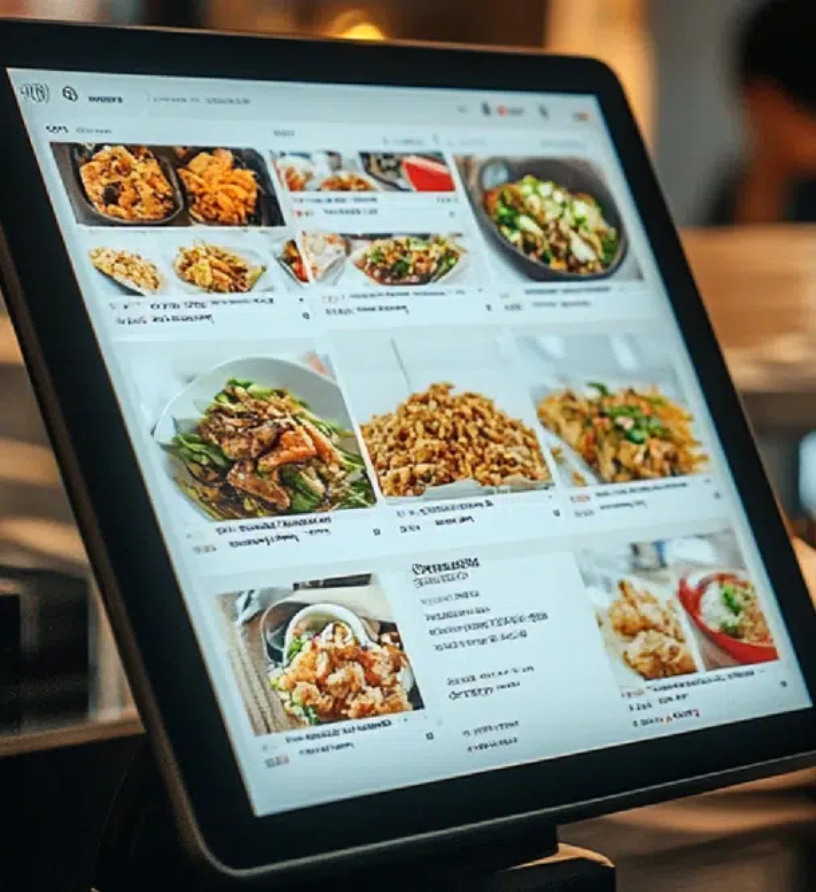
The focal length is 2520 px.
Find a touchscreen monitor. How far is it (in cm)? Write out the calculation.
Position in the image: (410, 423)
Endpoints: (142, 75), (645, 738)
Apparent size = √((645 − 142)² + (738 − 75)²) = 832 px
Real size ≈ 32.0 cm
Depth = focal length × real size ÷ apparent size = 2520 × 32.0 ÷ 832 = 96.9 cm
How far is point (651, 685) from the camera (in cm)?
98.2
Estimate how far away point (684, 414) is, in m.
1.051
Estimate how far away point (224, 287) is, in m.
0.948
